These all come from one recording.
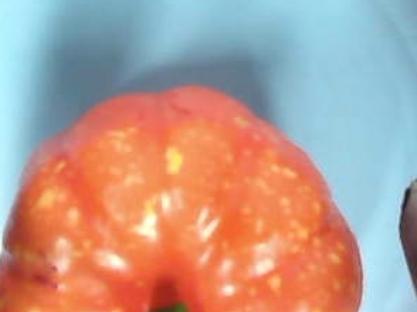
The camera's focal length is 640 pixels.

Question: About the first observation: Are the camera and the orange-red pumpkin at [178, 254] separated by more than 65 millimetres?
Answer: Yes

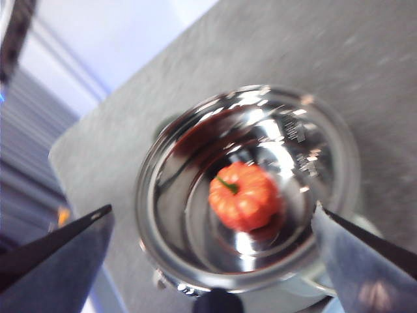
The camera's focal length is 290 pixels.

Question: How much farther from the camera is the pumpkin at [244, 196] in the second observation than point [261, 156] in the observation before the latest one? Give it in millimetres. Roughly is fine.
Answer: 185 millimetres

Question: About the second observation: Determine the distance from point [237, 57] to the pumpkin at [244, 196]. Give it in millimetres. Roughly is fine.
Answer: 400 millimetres

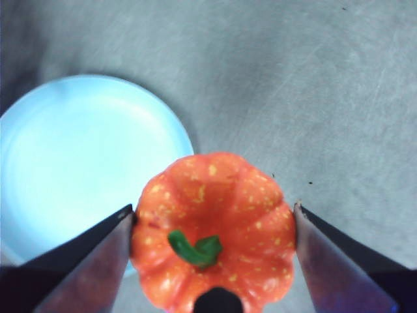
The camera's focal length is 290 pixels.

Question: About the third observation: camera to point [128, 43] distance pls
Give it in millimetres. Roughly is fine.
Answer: 328 millimetres

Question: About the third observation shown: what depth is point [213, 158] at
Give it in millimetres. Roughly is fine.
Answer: 131 millimetres

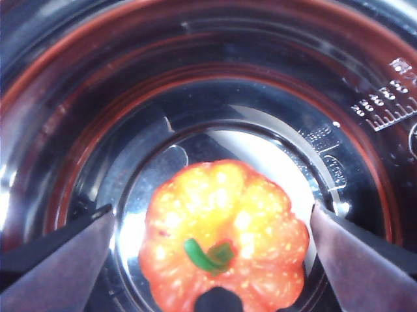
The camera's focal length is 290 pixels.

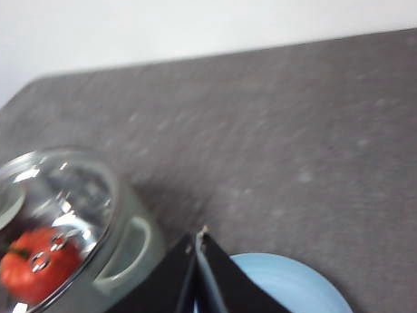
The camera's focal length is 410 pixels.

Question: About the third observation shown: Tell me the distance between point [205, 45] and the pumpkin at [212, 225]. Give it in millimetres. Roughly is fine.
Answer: 282 millimetres

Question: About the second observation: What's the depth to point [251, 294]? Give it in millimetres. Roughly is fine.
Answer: 241 millimetres

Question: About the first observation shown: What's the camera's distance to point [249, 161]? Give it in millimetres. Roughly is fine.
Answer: 126 millimetres

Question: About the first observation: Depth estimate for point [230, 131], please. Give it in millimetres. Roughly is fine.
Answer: 129 millimetres

